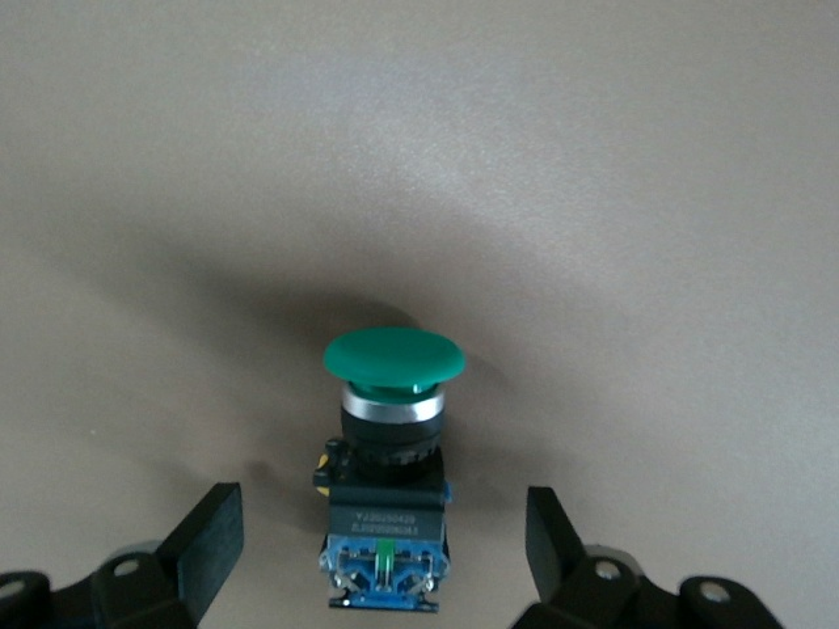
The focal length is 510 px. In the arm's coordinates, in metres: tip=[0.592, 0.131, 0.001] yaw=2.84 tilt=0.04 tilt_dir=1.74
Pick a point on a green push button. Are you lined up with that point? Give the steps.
Green push button: at (391, 452)
Where the gripper would land: (389, 501)
Gap right in the image ≈ 0.003 m
Gap up in the image ≈ 0.028 m
Image right, in the arm's axes = (cos(yaw), sin(yaw)) = (cos(2.84), sin(2.84)) = (-0.955, 0.297)
Image up, in the arm's axes = (-sin(yaw), cos(yaw)) = (-0.297, -0.955)
Move = gap right * image right + gap up * image up = 0.003 * (-0.955, 0.297) + 0.028 * (-0.297, -0.955) = (-0.011, -0.026) m
Target = tip + move = (0.592, 0.131) + (-0.011, -0.026) = (0.581, 0.105) m
Length of the move = sqrt((-0.011)^2 + (-0.026)^2) = 0.028 m
Lined up (within 0.02 m)? 0.028 >= 0.02, so no
